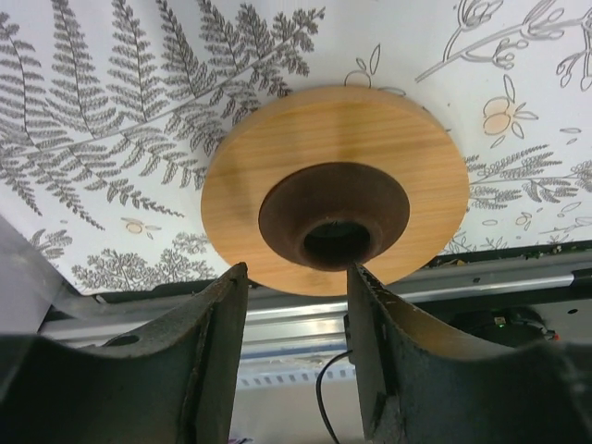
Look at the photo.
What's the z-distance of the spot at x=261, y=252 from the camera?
17.9 cm
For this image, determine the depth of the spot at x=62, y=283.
25.6 cm
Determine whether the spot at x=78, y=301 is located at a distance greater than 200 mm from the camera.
Yes
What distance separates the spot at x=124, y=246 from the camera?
19.3 cm
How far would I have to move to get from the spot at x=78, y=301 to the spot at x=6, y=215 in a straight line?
11.1 cm
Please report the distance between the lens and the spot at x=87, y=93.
13.2 cm
